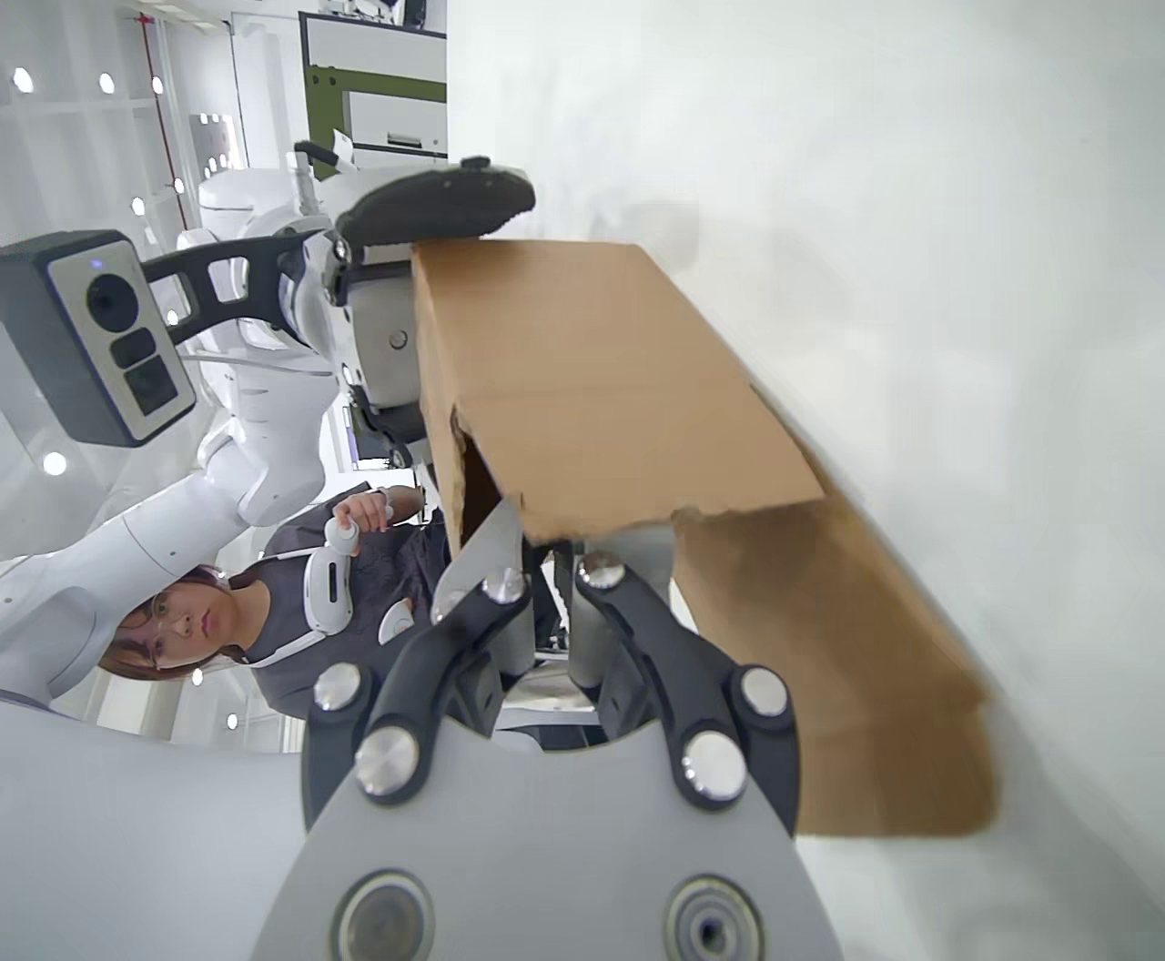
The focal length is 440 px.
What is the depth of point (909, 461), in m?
0.08
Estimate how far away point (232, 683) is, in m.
3.92
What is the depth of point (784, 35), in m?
0.09
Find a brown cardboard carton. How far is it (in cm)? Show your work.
Position in the image: (568, 369)
Edge pixels: (428, 242), (894, 834)
Span in pixels = √((894 − 428)² + (834 − 242)²) = 753 px
True span ≈ 20.2 cm
Depth = focal length × true span / span in pixels = 440 × 20.2 / 753 = 11.8 cm
